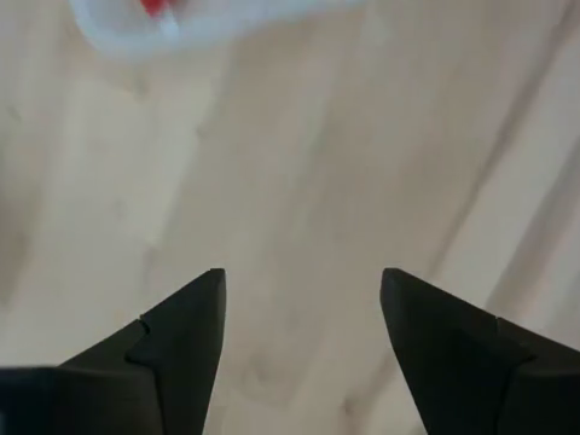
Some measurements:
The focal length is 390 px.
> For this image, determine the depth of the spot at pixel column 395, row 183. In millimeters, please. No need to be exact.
276 mm
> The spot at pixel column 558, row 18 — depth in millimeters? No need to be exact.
257 mm
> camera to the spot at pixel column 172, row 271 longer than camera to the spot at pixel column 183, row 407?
yes
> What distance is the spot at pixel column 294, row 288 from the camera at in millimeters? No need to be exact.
290 mm
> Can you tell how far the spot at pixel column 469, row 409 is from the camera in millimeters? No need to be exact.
69 mm
